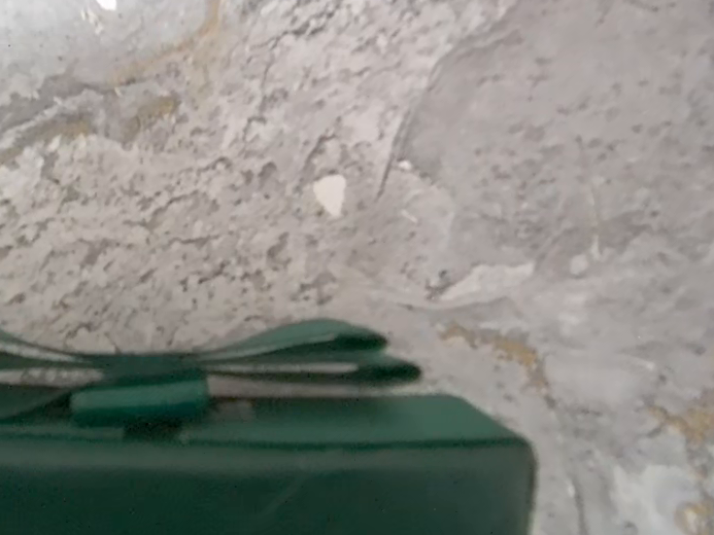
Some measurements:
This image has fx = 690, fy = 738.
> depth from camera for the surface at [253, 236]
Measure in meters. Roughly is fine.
Around 0.11 m.
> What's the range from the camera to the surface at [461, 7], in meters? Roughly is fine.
About 0.12 m.
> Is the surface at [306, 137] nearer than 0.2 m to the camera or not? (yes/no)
yes
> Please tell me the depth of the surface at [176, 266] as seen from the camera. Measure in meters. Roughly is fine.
It's about 0.11 m away.
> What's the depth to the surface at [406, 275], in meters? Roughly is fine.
It's 0.12 m away.
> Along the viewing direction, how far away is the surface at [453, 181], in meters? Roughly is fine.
It's about 0.12 m away.
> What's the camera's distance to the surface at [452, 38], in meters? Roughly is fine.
Its depth is about 0.12 m.
